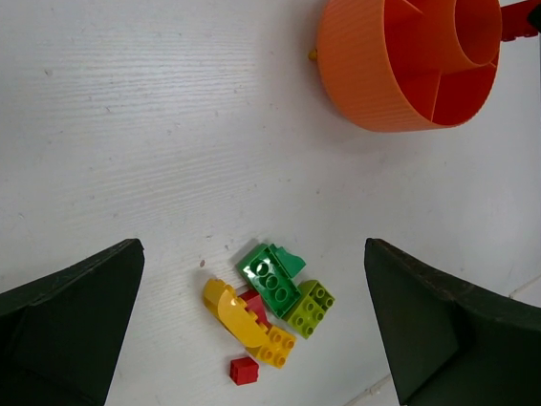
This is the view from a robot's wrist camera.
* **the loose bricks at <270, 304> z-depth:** 13.0 in
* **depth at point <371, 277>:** 5.6 in
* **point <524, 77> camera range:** 20.9 in
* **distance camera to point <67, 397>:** 3.7 in
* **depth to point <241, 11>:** 11.8 in
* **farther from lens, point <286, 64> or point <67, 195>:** point <286, 64>
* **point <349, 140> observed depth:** 14.6 in
